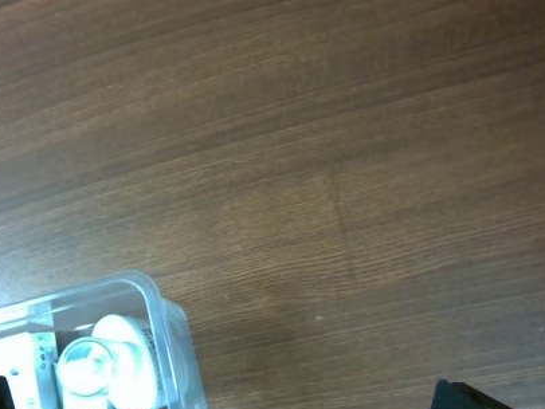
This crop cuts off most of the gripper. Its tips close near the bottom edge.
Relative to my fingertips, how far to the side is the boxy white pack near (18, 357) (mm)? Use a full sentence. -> Lining my fingers up with the boxy white pack near (18, 357) takes a sideways move of 162 mm to the left.
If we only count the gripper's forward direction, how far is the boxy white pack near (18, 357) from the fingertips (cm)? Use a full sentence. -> For the fingertips to be even with the boxy white pack near (18, 357), the arm must advance 18.5 cm.
